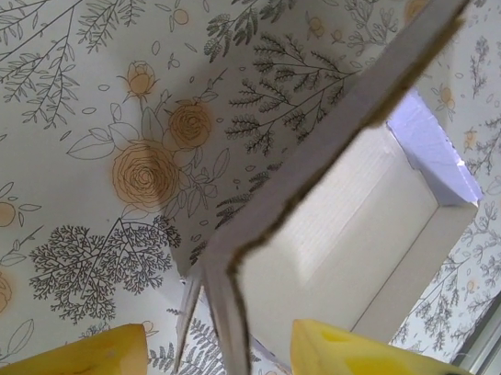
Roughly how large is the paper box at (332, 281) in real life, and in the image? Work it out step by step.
Actual size ≈ 20.1 cm
Opposite edges: (267, 354), (454, 149)
Size in the image = √((454 - 267)² + (354 - 149)²) = 277 px
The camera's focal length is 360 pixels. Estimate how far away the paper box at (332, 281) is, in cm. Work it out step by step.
Depth = focal length · actual size / size in the image = 360 · 20.1 / 277 = 26.1 cm
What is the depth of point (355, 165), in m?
0.270
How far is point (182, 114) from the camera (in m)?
0.218
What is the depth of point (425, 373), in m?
0.063
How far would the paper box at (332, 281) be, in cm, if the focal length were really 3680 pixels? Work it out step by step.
Depth = focal length · actual size / size in the image = 3680 · 20.1 / 277 = 267.0 cm
